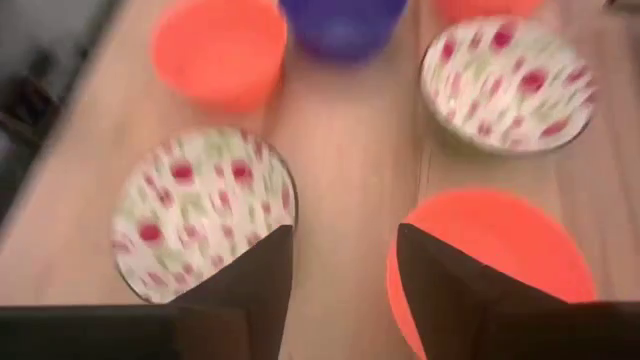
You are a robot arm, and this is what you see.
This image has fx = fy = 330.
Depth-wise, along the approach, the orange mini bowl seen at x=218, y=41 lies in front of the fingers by 10.0 inches.
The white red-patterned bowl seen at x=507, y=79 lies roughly 9.8 inches from the fingertips.
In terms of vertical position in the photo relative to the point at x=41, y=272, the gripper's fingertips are further up.
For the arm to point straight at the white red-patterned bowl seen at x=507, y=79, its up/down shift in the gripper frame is 1.6 inches up.
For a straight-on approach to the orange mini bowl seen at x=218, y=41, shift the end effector 4.3 inches to the left and 2.9 inches up.
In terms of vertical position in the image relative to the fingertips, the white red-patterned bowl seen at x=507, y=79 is further up.
